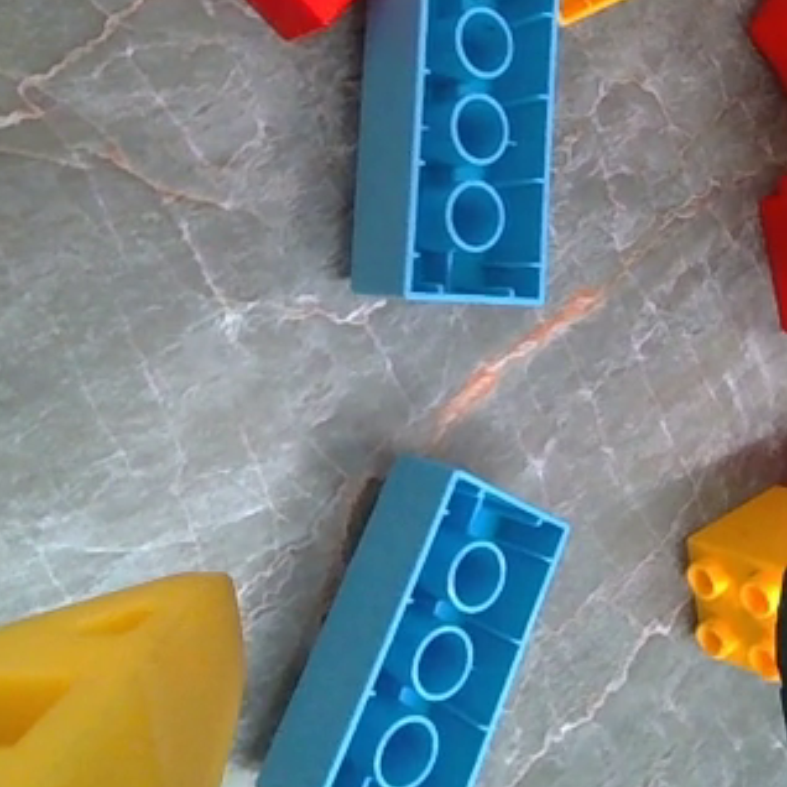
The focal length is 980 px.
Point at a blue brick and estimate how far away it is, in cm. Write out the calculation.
Position in the image: (459, 117)
Edge pixels: (360, 115), (553, 125)
Size in the image = sqrt((553 - 360)^2 + (125 - 115)^2) = 193 px
True size: about 3.7 cm
Distance = focal length * true size / size in the image = 980 * 3.7 / 193 = 18.8 cm
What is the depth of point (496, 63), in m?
0.18
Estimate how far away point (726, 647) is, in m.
0.24
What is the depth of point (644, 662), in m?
0.24
